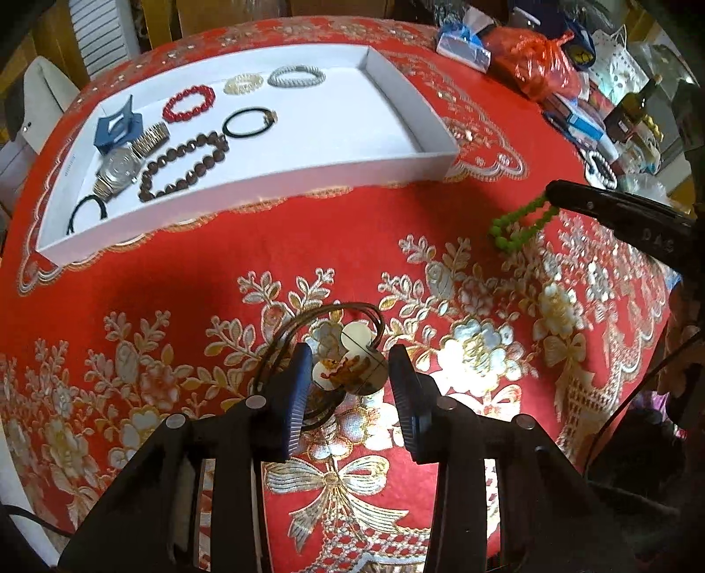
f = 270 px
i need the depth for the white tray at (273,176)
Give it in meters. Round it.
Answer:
Looks like 0.15 m.
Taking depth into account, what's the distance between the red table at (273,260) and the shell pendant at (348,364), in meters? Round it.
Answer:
They're about 0.08 m apart.
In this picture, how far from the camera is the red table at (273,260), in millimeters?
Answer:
I'd estimate 157 mm.
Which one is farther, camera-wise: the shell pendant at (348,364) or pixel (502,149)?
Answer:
Pixel (502,149) is further.
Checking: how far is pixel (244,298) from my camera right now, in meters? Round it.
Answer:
I'd estimate 0.15 m.
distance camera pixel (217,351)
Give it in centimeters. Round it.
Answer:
Estimated at 13 cm.
